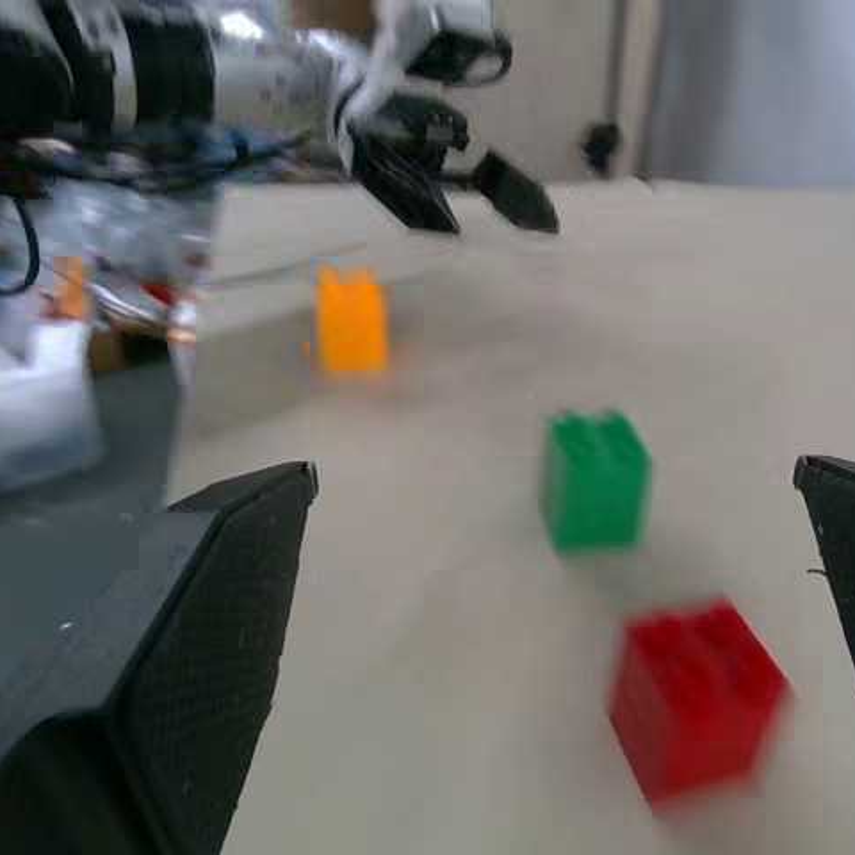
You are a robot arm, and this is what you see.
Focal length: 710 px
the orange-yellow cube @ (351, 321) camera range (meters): 0.338
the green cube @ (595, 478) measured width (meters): 0.037
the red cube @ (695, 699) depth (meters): 0.159
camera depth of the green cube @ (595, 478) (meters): 0.236
